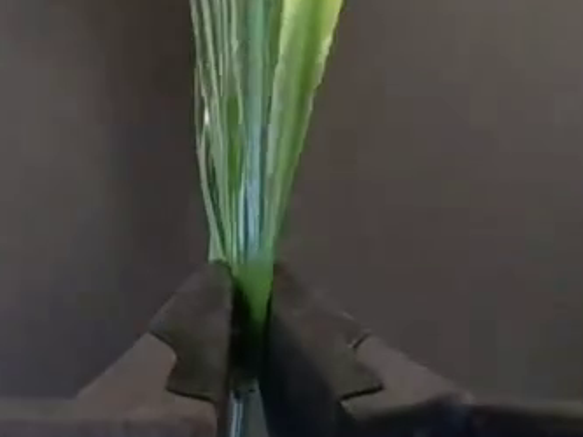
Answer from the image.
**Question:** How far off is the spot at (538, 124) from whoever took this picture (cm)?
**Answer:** 19.6

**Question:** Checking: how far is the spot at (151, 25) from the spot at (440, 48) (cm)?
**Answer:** 9.1

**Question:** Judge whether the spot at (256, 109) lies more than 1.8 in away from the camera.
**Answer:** yes

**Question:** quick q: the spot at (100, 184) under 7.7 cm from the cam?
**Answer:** no

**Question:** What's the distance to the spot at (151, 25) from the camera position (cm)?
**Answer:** 14.8

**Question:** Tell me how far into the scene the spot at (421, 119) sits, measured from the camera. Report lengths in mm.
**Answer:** 178

